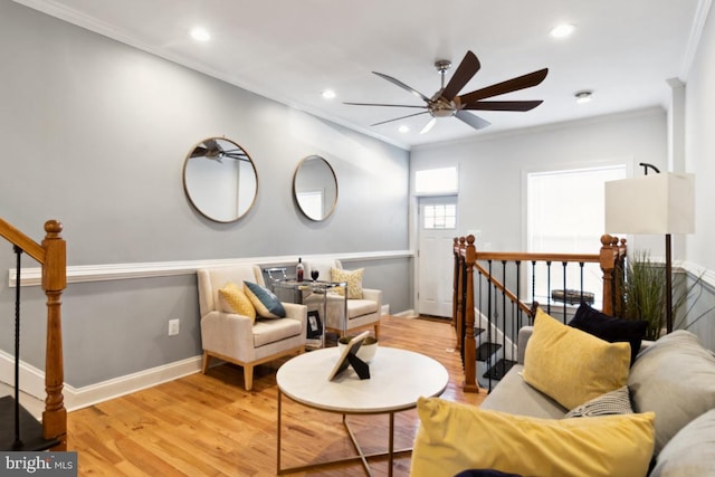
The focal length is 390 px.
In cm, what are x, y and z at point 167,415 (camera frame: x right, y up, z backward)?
(-132, -122, -267)

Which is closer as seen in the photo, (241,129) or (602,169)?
(241,129)

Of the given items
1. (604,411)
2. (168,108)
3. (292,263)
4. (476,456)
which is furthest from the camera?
(292,263)

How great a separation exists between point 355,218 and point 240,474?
3.73 meters

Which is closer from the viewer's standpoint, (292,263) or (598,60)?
(598,60)

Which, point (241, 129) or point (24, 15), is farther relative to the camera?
point (241, 129)

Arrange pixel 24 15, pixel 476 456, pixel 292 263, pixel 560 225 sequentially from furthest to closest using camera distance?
pixel 560 225, pixel 292 263, pixel 24 15, pixel 476 456

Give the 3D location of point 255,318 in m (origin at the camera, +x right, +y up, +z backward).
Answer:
(-0.91, -0.71, -3.42)

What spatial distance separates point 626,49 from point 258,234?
12.2ft

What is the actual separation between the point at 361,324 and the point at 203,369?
65.1 inches

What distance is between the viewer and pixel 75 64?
278cm

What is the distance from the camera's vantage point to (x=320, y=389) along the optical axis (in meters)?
1.83

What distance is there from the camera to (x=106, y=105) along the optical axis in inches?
116

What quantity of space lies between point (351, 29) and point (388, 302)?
396cm

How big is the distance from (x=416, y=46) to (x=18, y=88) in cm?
285

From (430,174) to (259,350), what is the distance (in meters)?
4.26

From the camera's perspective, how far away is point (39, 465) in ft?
5.37

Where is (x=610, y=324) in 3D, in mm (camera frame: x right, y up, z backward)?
(1247, -424, -1899)

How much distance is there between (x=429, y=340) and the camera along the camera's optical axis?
4.68 metres

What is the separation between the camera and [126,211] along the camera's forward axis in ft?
9.99

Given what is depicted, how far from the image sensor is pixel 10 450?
5.29 feet

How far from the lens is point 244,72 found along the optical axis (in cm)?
367

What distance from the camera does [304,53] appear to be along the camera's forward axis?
330 cm
